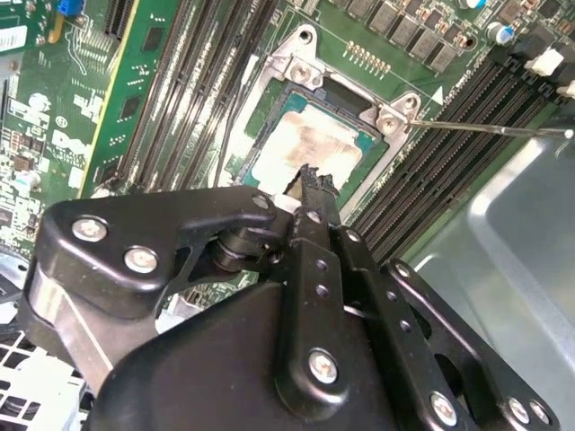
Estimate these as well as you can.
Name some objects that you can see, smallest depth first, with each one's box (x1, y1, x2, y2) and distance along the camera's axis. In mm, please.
- metal lever rod: [408, 120, 575, 139], 118 mm
- green RAM module: [80, 0, 180, 197], 126 mm
- green motherboard: [0, 0, 575, 257], 129 mm
- white plastic connector: [525, 48, 564, 76], 137 mm
- cylindrical capacitor: [487, 22, 514, 45], 139 mm
- white plastic connector: [557, 80, 575, 99], 143 mm
- silver metal panel: [411, 139, 575, 429], 160 mm
- black RAM slot: [353, 59, 548, 263], 182 mm
- cylindrical capacitor: [13, 171, 40, 195], 185 mm

